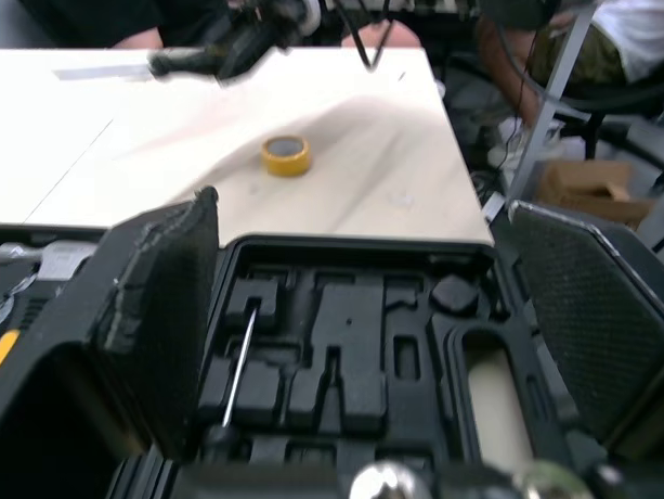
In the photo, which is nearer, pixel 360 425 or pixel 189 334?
pixel 189 334

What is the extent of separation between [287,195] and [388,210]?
8.8cm

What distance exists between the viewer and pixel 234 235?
33.4cm

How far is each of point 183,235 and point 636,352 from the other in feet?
0.242

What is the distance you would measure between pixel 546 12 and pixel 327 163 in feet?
0.699

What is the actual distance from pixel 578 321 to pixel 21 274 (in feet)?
1.011

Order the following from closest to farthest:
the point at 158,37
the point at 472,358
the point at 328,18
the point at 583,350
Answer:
the point at 583,350 < the point at 472,358 < the point at 328,18 < the point at 158,37

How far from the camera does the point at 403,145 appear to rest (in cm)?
43.5

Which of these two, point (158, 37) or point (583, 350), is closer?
point (583, 350)

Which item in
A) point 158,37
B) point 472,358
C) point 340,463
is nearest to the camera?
point 340,463

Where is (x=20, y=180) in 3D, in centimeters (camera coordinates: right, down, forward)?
(-29.1, -6.4, 39.5)

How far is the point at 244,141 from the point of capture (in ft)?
1.453

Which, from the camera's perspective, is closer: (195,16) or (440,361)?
(440,361)

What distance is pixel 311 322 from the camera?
0.256 metres

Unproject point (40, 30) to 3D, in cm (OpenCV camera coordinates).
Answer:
(-56.6, -42.4, 82.0)

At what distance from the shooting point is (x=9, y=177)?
39.9 centimetres

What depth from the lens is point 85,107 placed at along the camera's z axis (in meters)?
0.511

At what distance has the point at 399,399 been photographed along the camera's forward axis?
0.228 meters

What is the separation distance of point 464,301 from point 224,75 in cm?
24.7

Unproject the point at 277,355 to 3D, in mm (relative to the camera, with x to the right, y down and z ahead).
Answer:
(-32, 62, 251)

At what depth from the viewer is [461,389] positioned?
0.214m

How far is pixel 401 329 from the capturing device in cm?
26.0

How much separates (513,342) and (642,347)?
0.181m
